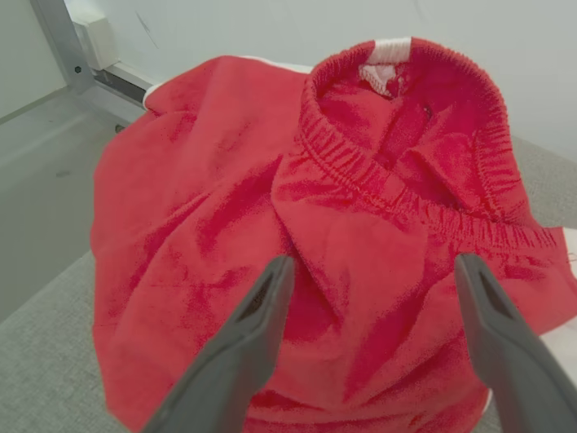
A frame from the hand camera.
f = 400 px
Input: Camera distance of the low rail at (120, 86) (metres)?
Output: 0.822 metres.
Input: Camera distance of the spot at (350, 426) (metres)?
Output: 0.116 metres.
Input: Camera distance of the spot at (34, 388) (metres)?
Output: 0.189 metres.
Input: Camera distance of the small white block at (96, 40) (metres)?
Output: 0.775 metres.
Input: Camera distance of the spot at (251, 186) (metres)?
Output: 0.169 metres.
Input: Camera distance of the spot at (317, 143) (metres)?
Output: 0.161 metres.
